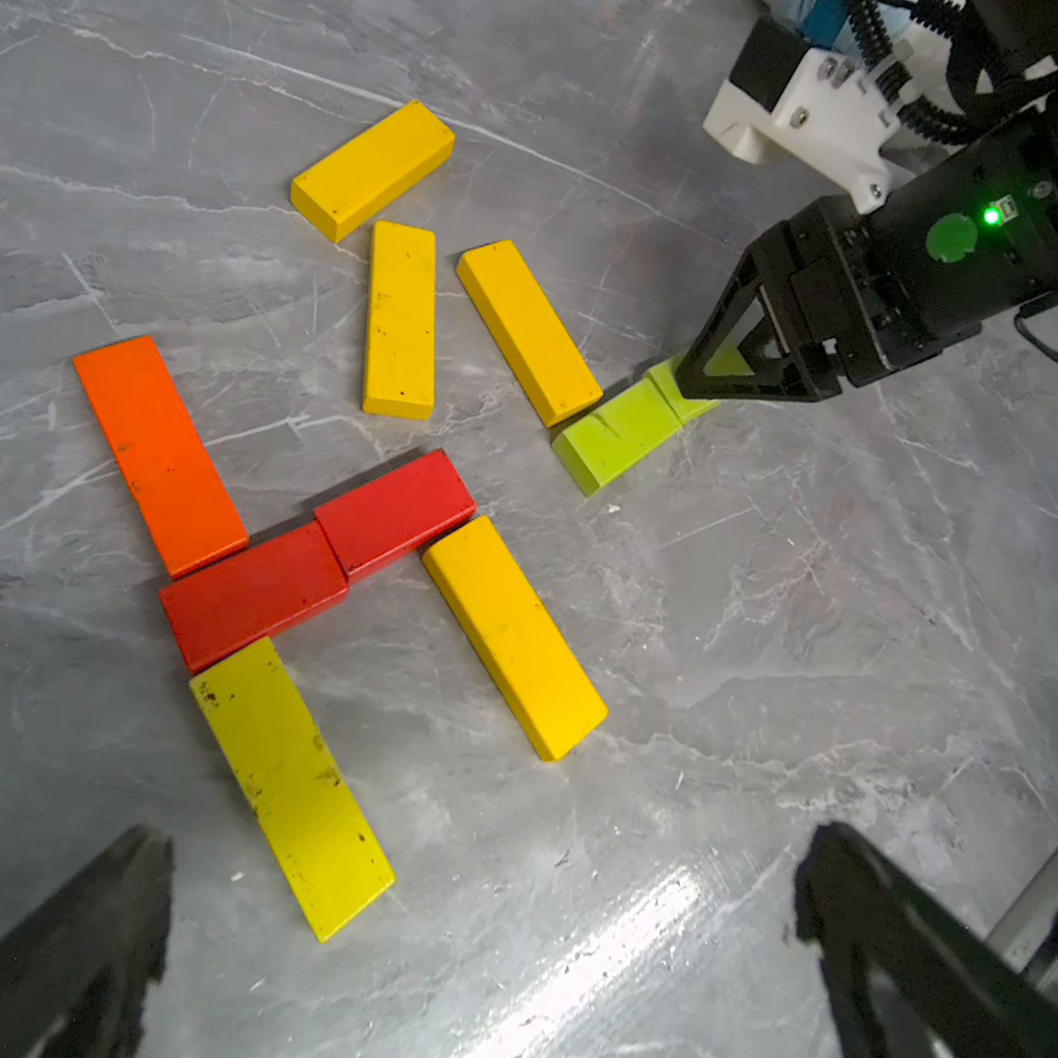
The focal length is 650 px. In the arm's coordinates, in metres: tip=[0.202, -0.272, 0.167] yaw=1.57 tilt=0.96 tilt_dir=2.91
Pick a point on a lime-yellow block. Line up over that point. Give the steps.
Lime-yellow block: pixel (329, 853)
Where the gripper would land: (371, 839)
Error right in the picture ≈ -0.014 m
Error up in the picture ≈ -0.004 m
Picture right, in the arm's axes = (cos(yaw), sin(yaw)) = (cos(1.57), sin(1.57)) = (0.001, 1.000)
Picture up, in the arm's axes = (-sin(yaw), cos(yaw)) = (-1.000, 0.001)
Move = error right × picture right + error up × picture up = -0.014 × (0.001, 1.000) + (-0.004) × (-1.000, 0.001) = (0.004, -0.014) m
Target = tip + move = (0.202, -0.272) + (0.004, -0.014) = (0.206, -0.286) m
Length of the move = √(0.004² + (-0.014)²) = 0.015 m
Lined up before moving (within 0.02 m)? 0.015 < 0.02, so yes
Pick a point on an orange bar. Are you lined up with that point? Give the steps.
Orange bar: pixel (192, 520)
Where the gripper would land: (371, 839)
Error right in the picture ≈ -0.073 m
Error up in the picture ≈ 0.098 m
Picture right, in the arm's axes = (cos(yaw), sin(yaw)) = (cos(1.57), sin(1.57)) = (0.001, 1.000)
Picture up, in the arm's axes = (-sin(yaw), cos(yaw)) = (-1.000, 0.001)
Move = error right × picture right + error up × picture up = -0.073 × (0.001, 1.000) + 0.098 × (-1.000, 0.001) = (-0.098, -0.073) m
Target = tip + move = (0.202, -0.272) + (-0.098, -0.073) = (0.104, -0.345) m
Length of the move = √((-0.098)² + (-0.073)²) = 0.122 m
Lined up (within 0.02 m)? 0.122 ≥ 0.02, so no
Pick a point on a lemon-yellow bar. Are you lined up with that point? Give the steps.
Lemon-yellow bar: pixel (393, 154)
Where the gripper would land: (371, 839)
Error right in the picture ≈ -0.014 m, ignoring height (the point only appears right of the landing spot because of the viewpoint)
Error up in the picture ≈ 0.288 m
Picture right, in the arm's axes = (cos(yaw), sin(yaw)) = (cos(1.57), sin(1.57)) = (0.001, 1.000)
Picture up, in the arm's axes = (-sin(yaw), cos(yaw)) = (-1.000, 0.001)
Move = error right × picture right + error up × picture up = -0.014 × (0.001, 1.000) + 0.288 × (-1.000, 0.001) = (-0.288, -0.014) m
Target = tip + move = (0.202, -0.272) + (-0.288, -0.014) = (-0.086, -0.286) m
Length of the move = √((-0.288)² + (-0.014)²) = 0.288 m
Lined up (within 0.02 m)? 0.288 ≥ 0.02, so no
